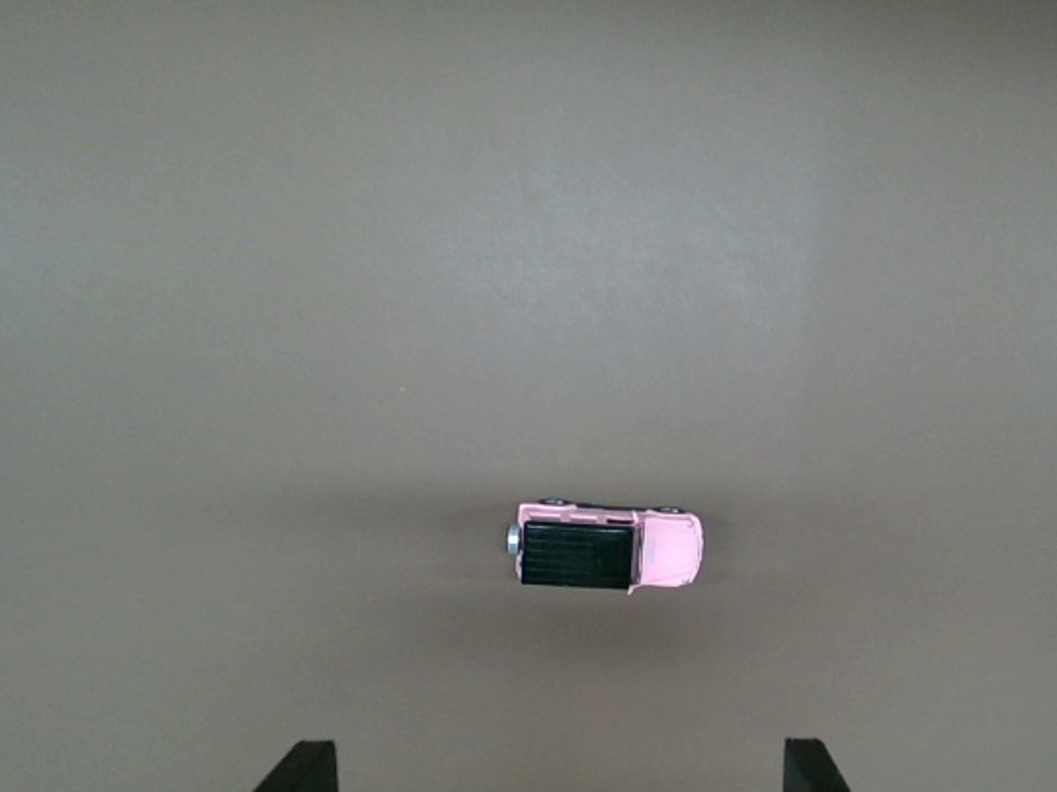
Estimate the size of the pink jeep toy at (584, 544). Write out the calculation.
True size ≈ 13.2 cm
Opposite edges: (508, 539), (703, 553)
Size in the image = √((703 − 508)² + (553 − 539)²) = 196 px
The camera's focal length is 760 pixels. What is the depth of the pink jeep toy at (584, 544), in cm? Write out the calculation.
Depth = focal length × true size ÷ size in the image = 760 × 13.2 ÷ 196 = 51.2 cm
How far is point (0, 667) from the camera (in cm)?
53.1
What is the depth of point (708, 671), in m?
0.555
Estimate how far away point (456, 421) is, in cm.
52.1
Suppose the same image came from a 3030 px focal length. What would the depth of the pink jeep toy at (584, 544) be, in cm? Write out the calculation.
Depth = focal length × true size ÷ size in the image = 3030 × 13.2 ÷ 196 = 204.1 cm
